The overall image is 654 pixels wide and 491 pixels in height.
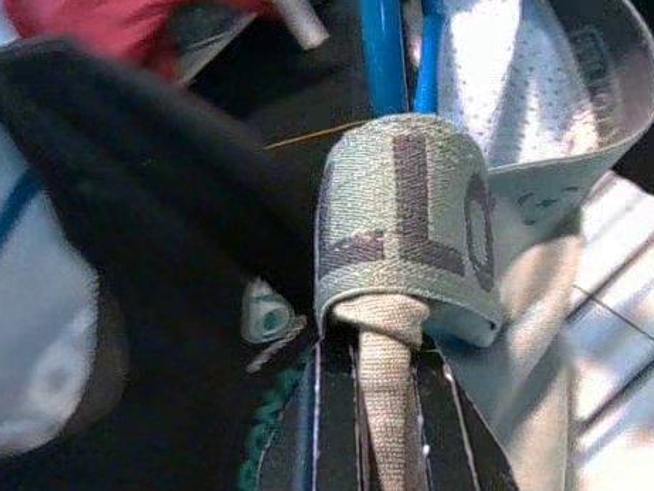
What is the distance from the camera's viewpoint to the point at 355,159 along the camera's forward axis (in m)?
0.096

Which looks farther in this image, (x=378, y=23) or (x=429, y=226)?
(x=378, y=23)

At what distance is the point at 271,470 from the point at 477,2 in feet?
0.508

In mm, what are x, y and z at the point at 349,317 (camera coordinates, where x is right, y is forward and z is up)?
(3, 84, -10)

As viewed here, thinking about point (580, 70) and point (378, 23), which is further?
point (580, 70)

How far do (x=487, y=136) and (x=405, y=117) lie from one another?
0.075m

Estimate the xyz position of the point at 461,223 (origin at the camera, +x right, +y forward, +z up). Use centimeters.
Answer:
(2.2, 9.6, 0.4)

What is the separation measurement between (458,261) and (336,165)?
0.086 feet

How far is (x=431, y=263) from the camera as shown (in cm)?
8.9

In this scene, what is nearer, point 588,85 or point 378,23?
point 378,23

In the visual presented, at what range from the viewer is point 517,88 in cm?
18.0

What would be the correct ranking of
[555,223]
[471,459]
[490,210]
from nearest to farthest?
[471,459]
[490,210]
[555,223]

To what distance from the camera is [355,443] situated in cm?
7.0

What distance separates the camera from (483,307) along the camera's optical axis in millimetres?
93

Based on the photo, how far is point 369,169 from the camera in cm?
9.5

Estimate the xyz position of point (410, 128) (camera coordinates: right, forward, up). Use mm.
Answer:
(14, 98, 20)

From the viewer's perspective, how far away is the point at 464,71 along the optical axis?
0.172 m

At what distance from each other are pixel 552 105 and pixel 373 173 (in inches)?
4.57

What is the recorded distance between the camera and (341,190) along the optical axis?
9.6cm

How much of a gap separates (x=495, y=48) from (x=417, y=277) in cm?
11.7

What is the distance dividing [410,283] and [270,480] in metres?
0.034

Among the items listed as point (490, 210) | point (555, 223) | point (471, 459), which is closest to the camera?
point (471, 459)

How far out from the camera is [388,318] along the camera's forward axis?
82 mm
